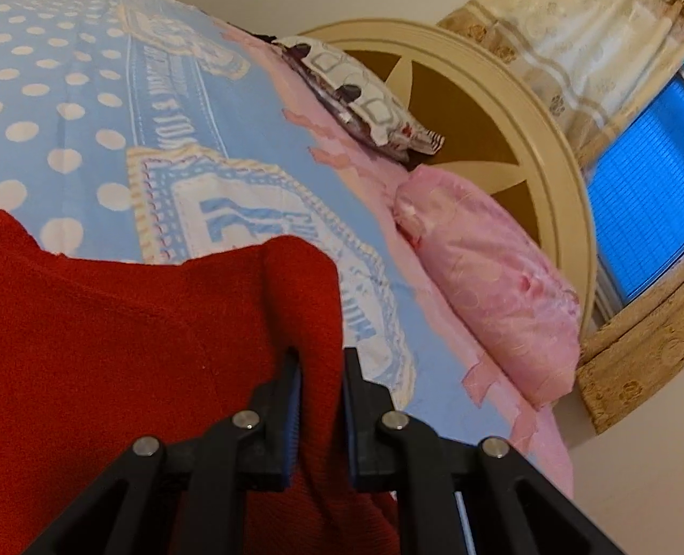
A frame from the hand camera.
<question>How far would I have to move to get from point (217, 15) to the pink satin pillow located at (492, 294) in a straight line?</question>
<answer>It comes to 1.997 metres.</answer>
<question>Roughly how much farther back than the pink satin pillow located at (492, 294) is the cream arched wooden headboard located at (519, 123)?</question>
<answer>0.303 metres more distance.</answer>
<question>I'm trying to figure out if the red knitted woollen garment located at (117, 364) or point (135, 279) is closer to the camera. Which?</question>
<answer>The red knitted woollen garment located at (117, 364) is nearer.</answer>
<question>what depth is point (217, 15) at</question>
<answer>Looks like 1.345 metres.</answer>
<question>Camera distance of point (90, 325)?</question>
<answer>Somewhere near 0.119 metres.</answer>
